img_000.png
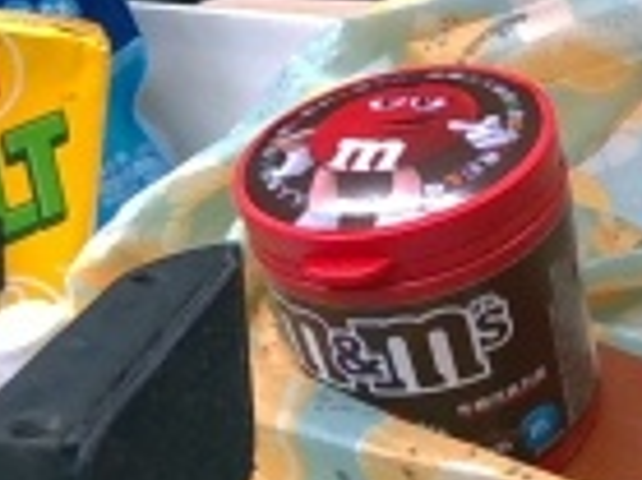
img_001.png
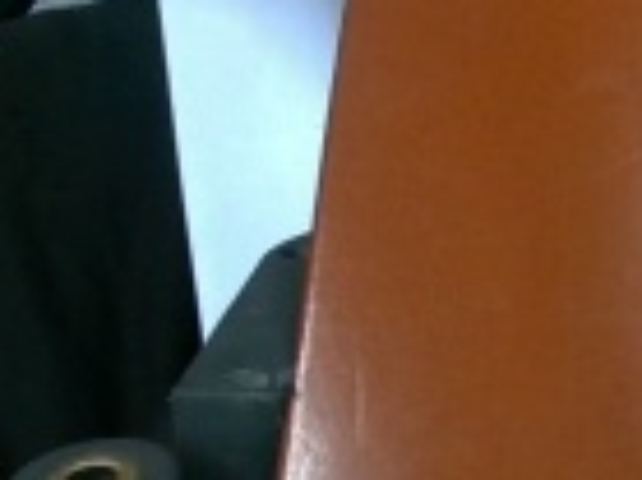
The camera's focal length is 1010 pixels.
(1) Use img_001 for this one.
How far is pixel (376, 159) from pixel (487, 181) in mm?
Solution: 9 millimetres
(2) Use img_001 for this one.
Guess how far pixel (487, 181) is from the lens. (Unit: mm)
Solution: 80 millimetres
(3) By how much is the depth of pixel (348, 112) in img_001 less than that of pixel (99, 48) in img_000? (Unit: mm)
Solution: 215 millimetres
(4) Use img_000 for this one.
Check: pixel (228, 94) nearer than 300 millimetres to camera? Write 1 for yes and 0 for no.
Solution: 0
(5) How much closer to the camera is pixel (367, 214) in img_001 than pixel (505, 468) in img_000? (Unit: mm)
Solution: 80 millimetres
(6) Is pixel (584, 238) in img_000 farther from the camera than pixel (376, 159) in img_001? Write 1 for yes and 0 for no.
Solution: 1
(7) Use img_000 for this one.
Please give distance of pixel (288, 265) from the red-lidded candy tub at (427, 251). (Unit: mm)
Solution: 27 millimetres
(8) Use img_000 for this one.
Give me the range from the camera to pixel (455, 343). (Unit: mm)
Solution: 183 millimetres
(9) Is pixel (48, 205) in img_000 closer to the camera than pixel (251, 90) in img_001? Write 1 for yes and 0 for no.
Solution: 0
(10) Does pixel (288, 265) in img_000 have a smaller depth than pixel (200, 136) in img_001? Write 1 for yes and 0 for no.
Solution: 1
